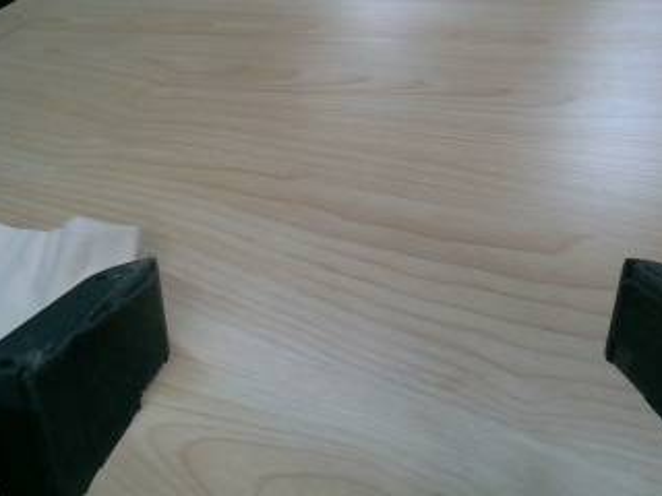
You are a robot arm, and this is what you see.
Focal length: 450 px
Input: Is the point at column 623, row 77 at less than 39 cm from the camera?
Output: yes
Input: Which is the far one, the point at column 329, row 457 or the point at column 178, row 220? Tell me briefly.
Output: Looks like the point at column 178, row 220.
Input: depth of the point at column 249, row 218
Roughly is fine. Tell me briefly.
Output: 22 cm or so.
Input: Depth-wise, which is further back, the point at column 392, row 46 or the point at column 301, row 410? Tell me briefly.
Output: The point at column 392, row 46 is further.
Input: What is the direct line distance between the point at column 623, row 77 and the point at column 178, row 220? Roughly is fine. Tell me briefly.
Output: Approximately 24 cm.
Input: Check whether the distance from the camera to the point at column 149, row 280 is below 5 cm.
Output: no
